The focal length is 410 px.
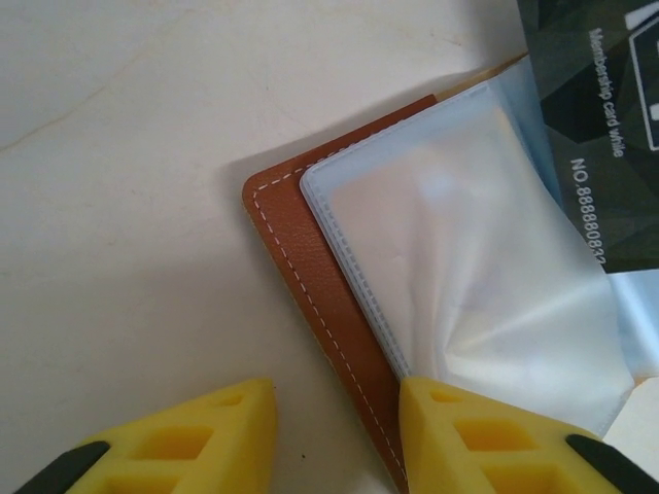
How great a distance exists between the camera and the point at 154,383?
8.8cm

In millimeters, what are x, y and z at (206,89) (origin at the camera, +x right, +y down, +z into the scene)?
(-28, -36, 93)

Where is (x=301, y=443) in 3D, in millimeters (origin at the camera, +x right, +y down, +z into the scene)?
(-7, 47, 96)

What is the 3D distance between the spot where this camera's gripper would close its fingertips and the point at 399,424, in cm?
1.7

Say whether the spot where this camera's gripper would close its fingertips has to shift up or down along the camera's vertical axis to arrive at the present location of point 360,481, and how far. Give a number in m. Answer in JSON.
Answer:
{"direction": "down", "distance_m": 0.023}

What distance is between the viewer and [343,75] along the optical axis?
0.336 feet

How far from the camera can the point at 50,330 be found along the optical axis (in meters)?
0.08

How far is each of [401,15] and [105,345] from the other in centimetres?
10.8

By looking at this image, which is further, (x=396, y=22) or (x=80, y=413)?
(x=396, y=22)

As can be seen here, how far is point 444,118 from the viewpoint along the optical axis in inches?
3.91

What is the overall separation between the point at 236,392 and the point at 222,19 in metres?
0.08

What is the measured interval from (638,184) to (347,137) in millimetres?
68

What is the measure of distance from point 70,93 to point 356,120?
2.54 inches

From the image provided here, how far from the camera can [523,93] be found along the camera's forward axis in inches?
4.11

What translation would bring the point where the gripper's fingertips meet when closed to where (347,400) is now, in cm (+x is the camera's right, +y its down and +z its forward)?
(0.3, 0.3, 0.6)

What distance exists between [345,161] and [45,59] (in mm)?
67

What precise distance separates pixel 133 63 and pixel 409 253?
7.5 centimetres

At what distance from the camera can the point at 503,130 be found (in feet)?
0.34

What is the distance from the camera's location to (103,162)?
0.284 feet

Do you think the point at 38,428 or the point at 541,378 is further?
the point at 541,378

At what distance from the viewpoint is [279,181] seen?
91 millimetres

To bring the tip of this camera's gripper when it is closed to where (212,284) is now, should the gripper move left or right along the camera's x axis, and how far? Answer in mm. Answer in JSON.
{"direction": "left", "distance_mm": 28}

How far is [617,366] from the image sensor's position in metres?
0.11

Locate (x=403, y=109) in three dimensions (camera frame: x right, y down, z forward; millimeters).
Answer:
(19, -35, 105)
